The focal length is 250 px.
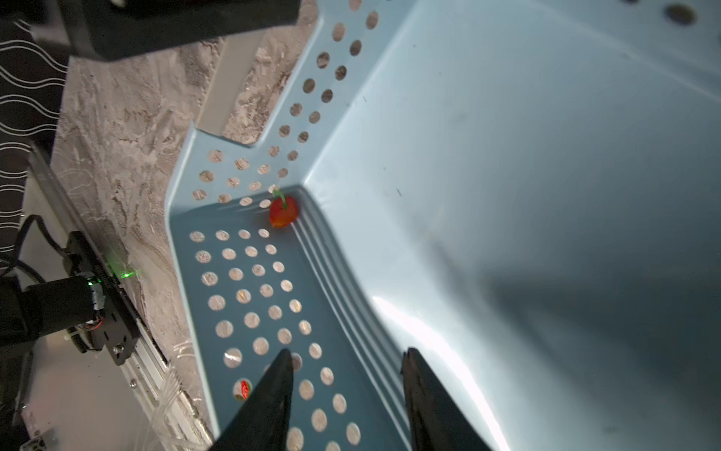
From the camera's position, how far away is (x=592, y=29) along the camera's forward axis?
0.396 feet

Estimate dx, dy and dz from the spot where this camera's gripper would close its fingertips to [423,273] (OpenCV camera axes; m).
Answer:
(0.047, -0.019, 0.072)

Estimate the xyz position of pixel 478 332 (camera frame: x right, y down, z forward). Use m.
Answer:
(0.079, 0.064, 0.156)

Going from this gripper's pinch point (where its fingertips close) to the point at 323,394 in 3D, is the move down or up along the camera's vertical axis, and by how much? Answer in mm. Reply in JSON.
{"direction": "down", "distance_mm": 42}

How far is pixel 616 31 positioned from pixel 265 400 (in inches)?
7.89

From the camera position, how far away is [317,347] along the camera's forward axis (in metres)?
0.163

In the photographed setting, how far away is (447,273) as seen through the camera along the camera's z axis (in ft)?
0.526

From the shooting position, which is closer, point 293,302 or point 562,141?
point 562,141

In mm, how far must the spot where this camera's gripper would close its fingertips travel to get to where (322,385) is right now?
68

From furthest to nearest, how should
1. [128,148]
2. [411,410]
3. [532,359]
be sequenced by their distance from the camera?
1. [128,148]
2. [532,359]
3. [411,410]

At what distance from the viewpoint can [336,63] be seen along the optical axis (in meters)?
0.157

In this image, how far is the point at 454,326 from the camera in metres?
0.162

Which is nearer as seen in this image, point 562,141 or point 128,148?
point 562,141

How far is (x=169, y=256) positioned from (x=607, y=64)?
0.389 metres

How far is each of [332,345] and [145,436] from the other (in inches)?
14.64

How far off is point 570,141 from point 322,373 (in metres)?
0.180

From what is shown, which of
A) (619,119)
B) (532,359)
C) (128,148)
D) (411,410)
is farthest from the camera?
(128,148)

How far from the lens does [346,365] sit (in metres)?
0.165

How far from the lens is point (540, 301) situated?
14.0cm

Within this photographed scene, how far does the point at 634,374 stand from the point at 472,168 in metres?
0.124

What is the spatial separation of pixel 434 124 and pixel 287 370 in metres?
0.145

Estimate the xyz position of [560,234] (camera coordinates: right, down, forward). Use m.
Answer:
(0.109, 0.006, 0.132)

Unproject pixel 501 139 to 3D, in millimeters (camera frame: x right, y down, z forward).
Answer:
(84, -43, 141)

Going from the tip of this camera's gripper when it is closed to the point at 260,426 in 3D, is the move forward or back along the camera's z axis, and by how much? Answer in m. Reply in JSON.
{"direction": "back", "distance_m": 0.035}

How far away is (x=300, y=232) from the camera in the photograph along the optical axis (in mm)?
199

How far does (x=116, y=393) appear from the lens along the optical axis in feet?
1.211

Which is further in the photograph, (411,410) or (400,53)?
(400,53)
